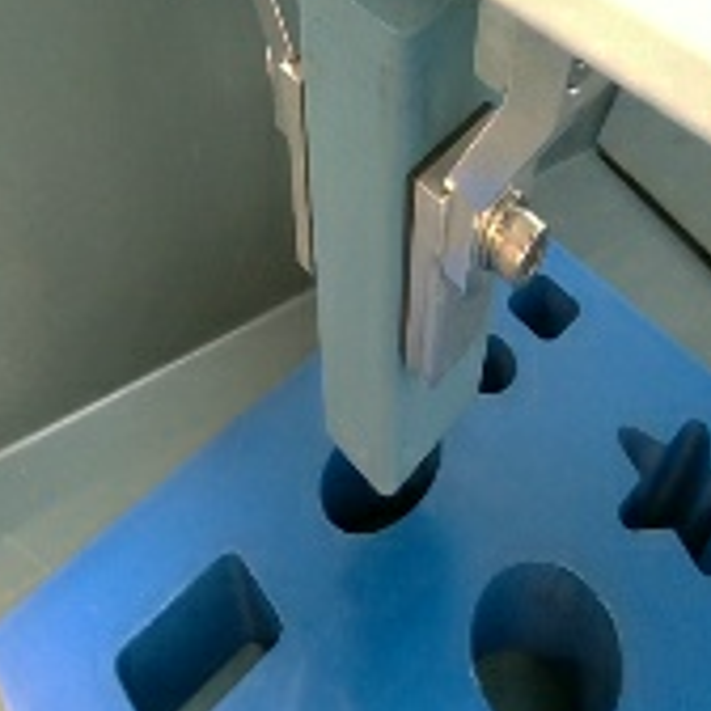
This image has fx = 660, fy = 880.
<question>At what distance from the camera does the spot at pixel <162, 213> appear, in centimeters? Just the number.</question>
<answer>28.2</answer>
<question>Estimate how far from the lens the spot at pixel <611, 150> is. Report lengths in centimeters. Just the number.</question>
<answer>37.3</answer>
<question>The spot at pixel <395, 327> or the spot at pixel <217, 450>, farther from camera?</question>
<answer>spot at pixel <217, 450></answer>
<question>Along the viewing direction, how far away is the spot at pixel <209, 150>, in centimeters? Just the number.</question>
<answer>28.2</answer>
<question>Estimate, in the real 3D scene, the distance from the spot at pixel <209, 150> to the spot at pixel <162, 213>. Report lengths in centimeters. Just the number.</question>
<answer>2.8</answer>
